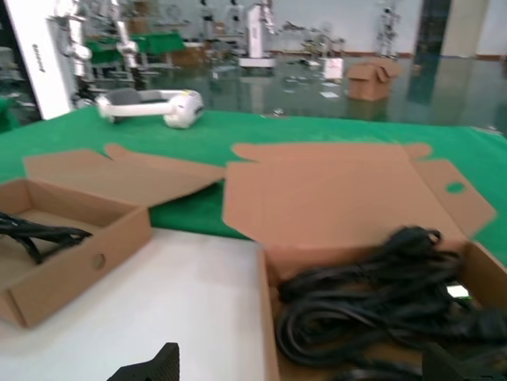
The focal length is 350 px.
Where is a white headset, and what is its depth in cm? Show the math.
Position in the image: (182, 108)
Opposite edges: (97, 106), (202, 109)
Apparent size = sqrt((202 - 97)^2 + (109 - 106)^2) = 105 px
Actual size: about 24.3 cm
Distance from the camera = focal length * actual size / apparent size = 350 * 24.3 / 105 = 81.0 cm
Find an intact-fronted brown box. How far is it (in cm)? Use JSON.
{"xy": [319, 205], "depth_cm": 42.7}
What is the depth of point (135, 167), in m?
0.63
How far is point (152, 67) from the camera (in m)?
4.86
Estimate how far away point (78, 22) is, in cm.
184.0
